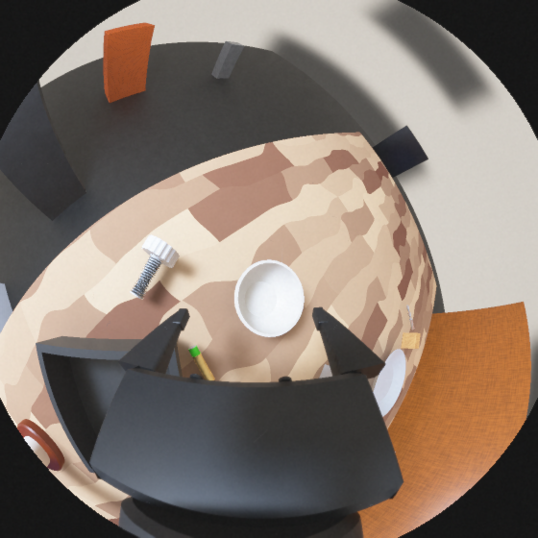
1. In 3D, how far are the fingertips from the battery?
10.3 centimeters
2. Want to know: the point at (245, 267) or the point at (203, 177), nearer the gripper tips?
the point at (245, 267)
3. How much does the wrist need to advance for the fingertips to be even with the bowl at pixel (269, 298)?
9.2 centimeters
